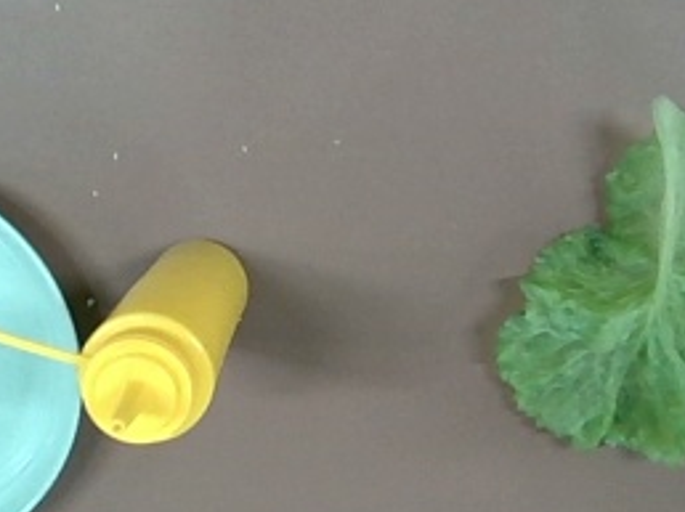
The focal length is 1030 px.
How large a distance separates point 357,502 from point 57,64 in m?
0.256

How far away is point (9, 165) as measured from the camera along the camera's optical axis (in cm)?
48.2

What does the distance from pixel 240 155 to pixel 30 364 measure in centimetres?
14.4

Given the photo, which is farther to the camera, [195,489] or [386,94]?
[195,489]

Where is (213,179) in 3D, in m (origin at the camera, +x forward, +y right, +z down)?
(0.482, -0.060, -0.036)

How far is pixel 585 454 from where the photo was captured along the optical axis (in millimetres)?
507

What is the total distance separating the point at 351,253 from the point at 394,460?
0.350 ft

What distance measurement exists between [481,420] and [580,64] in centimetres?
17.6

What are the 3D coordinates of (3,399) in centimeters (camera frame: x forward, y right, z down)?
(50.0, -16.5, 7.0)

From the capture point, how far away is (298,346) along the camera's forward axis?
1.634ft

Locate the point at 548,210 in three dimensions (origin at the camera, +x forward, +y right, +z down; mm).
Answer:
(483, 96, -21)

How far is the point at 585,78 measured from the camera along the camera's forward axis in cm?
46.9

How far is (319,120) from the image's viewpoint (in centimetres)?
47.5

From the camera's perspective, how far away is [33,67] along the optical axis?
47.2 cm

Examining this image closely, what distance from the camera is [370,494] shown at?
51.3cm

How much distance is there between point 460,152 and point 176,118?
0.133m

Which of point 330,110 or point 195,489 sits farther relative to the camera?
point 195,489

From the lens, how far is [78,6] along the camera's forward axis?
0.466 m

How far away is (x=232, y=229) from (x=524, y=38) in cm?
16.1

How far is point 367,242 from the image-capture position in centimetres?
48.7
